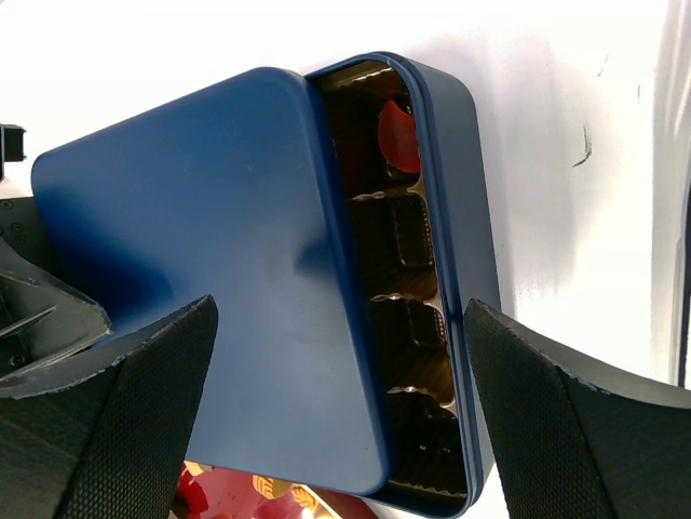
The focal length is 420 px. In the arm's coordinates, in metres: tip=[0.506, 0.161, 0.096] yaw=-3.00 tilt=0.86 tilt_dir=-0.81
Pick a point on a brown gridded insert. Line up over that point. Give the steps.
Brown gridded insert: pixel (430, 456)
Where the gripper would land: (350, 305)
Offset right in the picture ~ 0.024 m
Offset up in the picture ~ -0.069 m
Picture right, in the arm's axes = (cos(yaw), sin(yaw)) = (cos(-3.00), sin(-3.00)) = (-0.990, -0.141)
Picture up, in the arm's axes = (-sin(yaw), cos(yaw)) = (0.141, -0.990)
Move = offset right * picture right + offset up * picture up = 0.024 * (-0.990, -0.141) + (-0.069) * (0.141, -0.990) = (-0.033, 0.065) m
Target = tip + move = (0.506, 0.161) + (-0.033, 0.065) = (0.473, 0.226) m
Length of the move = sqrt((-0.033)**2 + 0.065**2) = 0.073 m
Lined up before the move (within 0.02 m)? 0.073 >= 0.02, so no
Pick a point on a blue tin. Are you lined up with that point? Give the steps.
Blue tin: pixel (341, 262)
Where the gripper would land: (350, 305)
Offset right in the picture ~ -0.002 m
Offset up in the picture ~ 0.016 m
Picture right, in the arm's axes = (cos(yaw), sin(yaw)) = (cos(-3.00), sin(-3.00)) = (-0.990, -0.141)
Picture up, in the arm's axes = (-sin(yaw), cos(yaw)) = (0.141, -0.990)
Move = offset right * picture right + offset up * picture up = -0.002 * (-0.990, -0.141) + 0.016 * (0.141, -0.990) = (0.004, -0.016) m
Target = tip + move = (0.506, 0.161) + (0.004, -0.016) = (0.510, 0.145) m
Length of the move = sqrt(0.004**2 + (-0.016)**2) = 0.016 m
Lined up (within 0.02 m)? 0.016 < 0.02, so yes
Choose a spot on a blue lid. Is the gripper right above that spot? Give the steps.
Blue lid: pixel (209, 194)
Where the gripper would land: (350, 305)
Offset right in the picture ~ -0.061 m
Offset up in the picture ~ 0.039 m
Picture right, in the arm's axes = (cos(yaw), sin(yaw)) = (cos(-3.00), sin(-3.00)) = (-0.990, -0.141)
Picture up, in the arm's axes = (-sin(yaw), cos(yaw)) = (0.141, -0.990)
Move = offset right * picture right + offset up * picture up = -0.061 * (-0.990, -0.141) + 0.039 * (0.141, -0.990) = (0.066, -0.030) m
Target = tip + move = (0.506, 0.161) + (0.066, -0.030) = (0.572, 0.131) m
Length of the move = sqrt(0.066**2 + (-0.030)**2) = 0.072 m
Lined up (within 0.02 m)? 0.072 >= 0.02, so no
